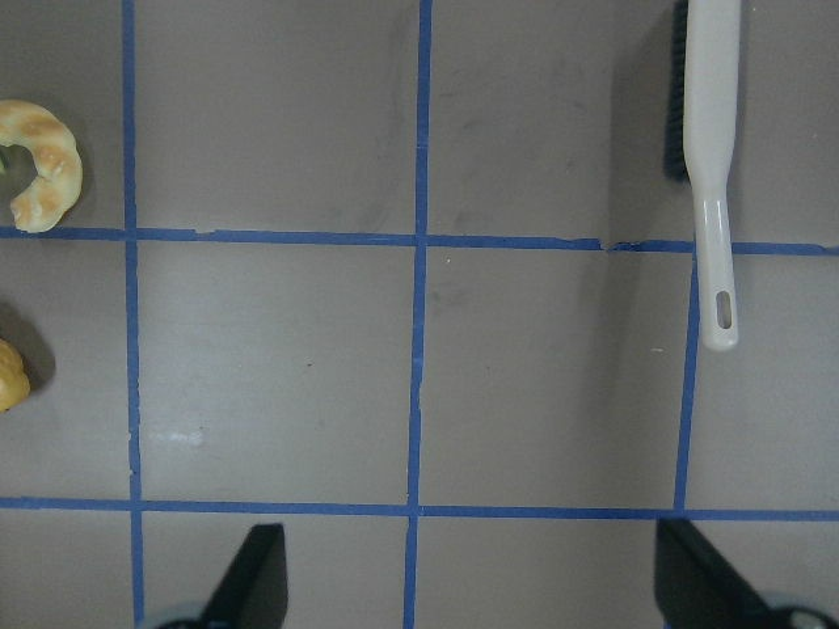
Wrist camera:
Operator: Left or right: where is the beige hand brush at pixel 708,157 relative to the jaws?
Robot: right
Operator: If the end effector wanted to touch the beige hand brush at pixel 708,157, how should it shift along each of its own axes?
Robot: Right: 19.8 cm, up: 14.5 cm and forward: 31.0 cm
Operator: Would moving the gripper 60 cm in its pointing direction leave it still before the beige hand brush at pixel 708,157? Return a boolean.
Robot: False
